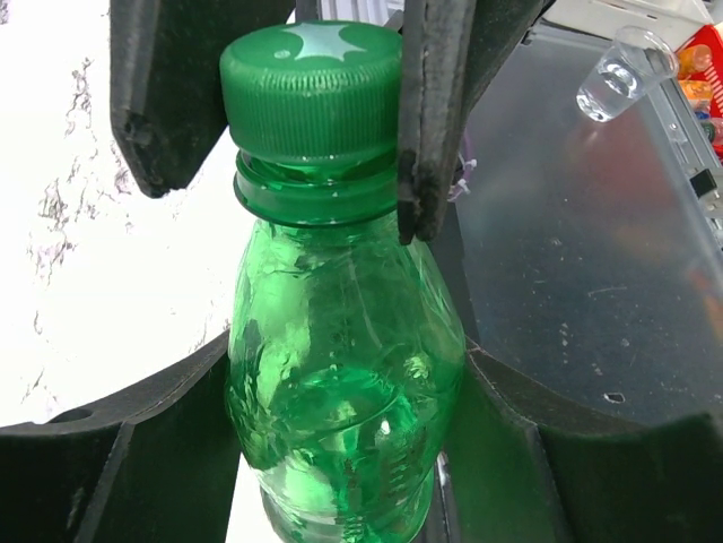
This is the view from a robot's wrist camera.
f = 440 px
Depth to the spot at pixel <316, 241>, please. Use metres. I'd say 0.081 m.
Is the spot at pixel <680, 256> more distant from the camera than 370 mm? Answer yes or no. Yes
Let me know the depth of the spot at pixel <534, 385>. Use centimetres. 9.2 cm.
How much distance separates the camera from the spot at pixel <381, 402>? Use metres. About 0.090 m.
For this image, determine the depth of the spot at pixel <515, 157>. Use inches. The camera is 21.0 in from the spot at pixel <515, 157>.
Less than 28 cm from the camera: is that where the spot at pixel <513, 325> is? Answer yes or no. No
